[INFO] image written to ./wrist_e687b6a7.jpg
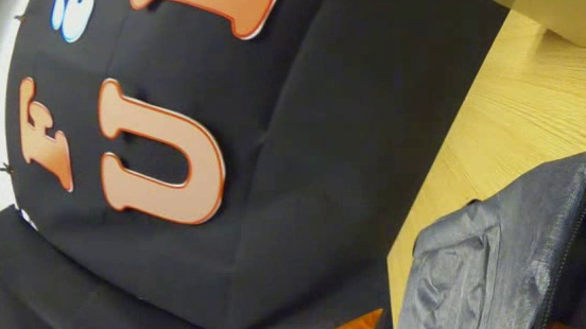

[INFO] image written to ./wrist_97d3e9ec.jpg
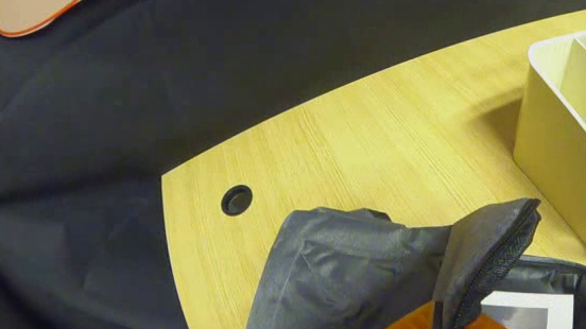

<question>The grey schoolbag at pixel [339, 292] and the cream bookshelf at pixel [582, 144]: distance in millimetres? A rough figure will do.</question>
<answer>316 millimetres.</answer>
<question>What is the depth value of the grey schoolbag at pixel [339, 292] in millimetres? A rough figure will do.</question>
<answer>354 millimetres.</answer>
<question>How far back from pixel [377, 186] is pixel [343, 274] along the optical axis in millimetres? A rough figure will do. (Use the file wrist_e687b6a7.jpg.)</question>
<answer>117 millimetres.</answer>
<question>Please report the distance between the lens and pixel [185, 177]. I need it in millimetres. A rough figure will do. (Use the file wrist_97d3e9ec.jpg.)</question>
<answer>624 millimetres.</answer>
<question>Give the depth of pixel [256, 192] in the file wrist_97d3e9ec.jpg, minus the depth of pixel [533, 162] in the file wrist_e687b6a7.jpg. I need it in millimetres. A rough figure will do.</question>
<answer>257 millimetres.</answer>
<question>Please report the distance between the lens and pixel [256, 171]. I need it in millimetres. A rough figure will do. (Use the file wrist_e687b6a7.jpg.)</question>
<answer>669 millimetres.</answer>
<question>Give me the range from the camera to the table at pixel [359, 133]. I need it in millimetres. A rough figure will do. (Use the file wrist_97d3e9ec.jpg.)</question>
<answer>526 millimetres.</answer>
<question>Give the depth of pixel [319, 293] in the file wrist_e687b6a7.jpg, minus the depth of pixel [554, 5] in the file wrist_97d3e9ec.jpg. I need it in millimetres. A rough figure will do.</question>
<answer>316 millimetres.</answer>
